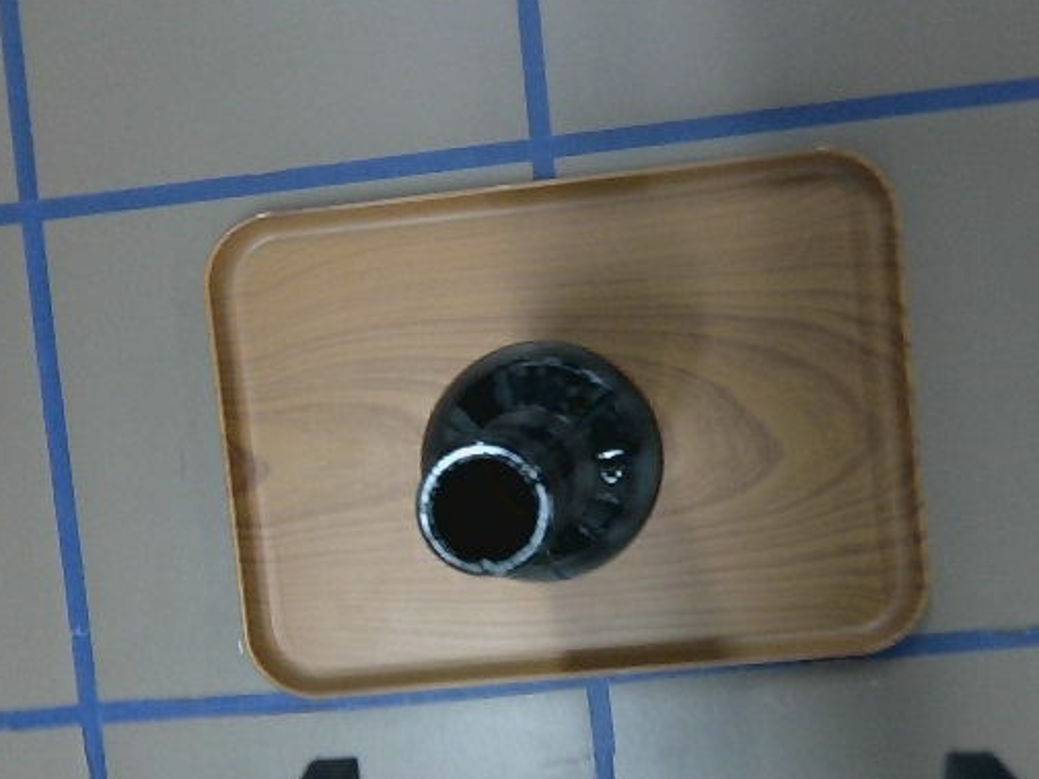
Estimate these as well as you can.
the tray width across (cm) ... 31.1
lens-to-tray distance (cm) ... 42.7
